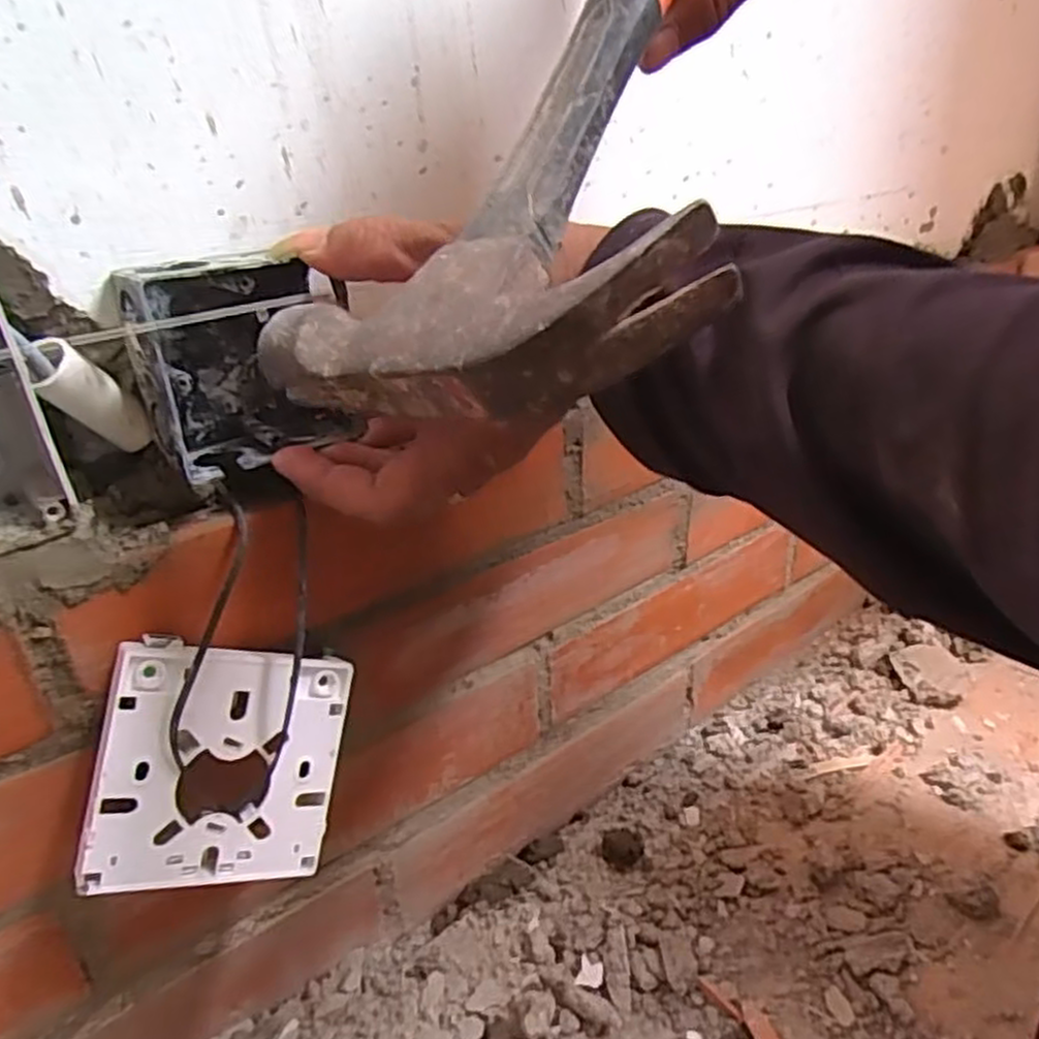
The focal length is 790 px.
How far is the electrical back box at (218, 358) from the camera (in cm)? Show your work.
Opposite edges: (128, 268), (208, 491)
Real span: about 9.0 cm
Span in the image = sqrt((208 - 128)^2 + (491 - 268)^2) = 237 px
Distance from the camera = focal length * real span / span in the image = 790 * 9.0 / 237 = 30.0 cm
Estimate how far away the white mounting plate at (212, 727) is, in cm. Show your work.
Opposite edges: (94, 766), (336, 766)
Real span: about 9.2 cm
Span in the image = 336 - 94 = 242 px
Distance from the camera = focal length * real span / span in the image = 790 * 9.2 / 242 = 30.0 cm
